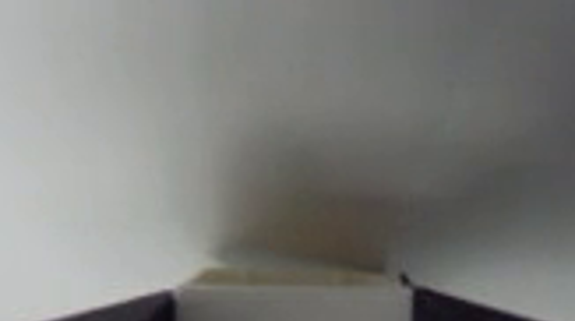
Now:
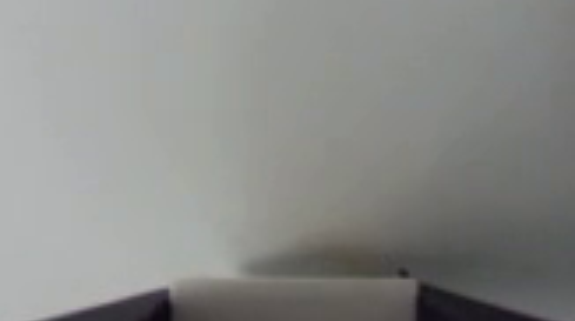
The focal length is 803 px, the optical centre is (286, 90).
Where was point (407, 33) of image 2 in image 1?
out of view
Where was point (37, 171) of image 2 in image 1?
out of view
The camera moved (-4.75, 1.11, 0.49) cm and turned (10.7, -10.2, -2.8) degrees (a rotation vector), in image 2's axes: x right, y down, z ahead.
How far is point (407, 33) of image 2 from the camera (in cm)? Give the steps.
Match in image 1: out of view, so can't triangulate
Depth by eye: about 9.6 cm
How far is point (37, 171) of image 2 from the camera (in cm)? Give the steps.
Match in image 1: out of view, so can't triangulate
Depth by eye: about 13.5 cm
